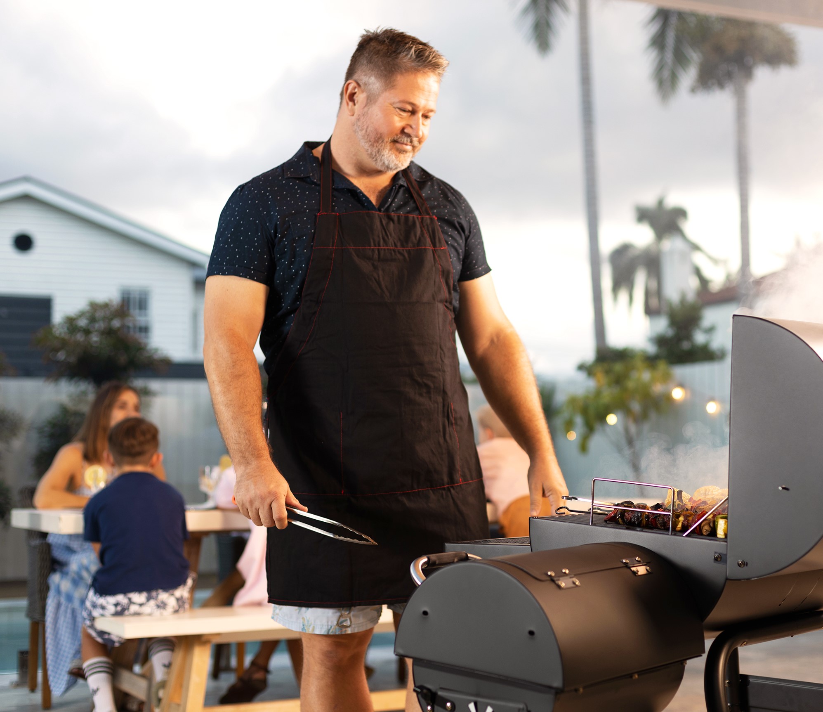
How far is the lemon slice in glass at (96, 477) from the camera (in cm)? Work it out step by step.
Endpoints: (94, 464), (94, 493)
Physical size ≈ 12.8 cm
Apparent size = 493 - 464 = 29 px
Focal length ≈ 870 px
Depth = focal length · physical size / apparent size = 870 · 12.8 / 29 = 384.0 cm
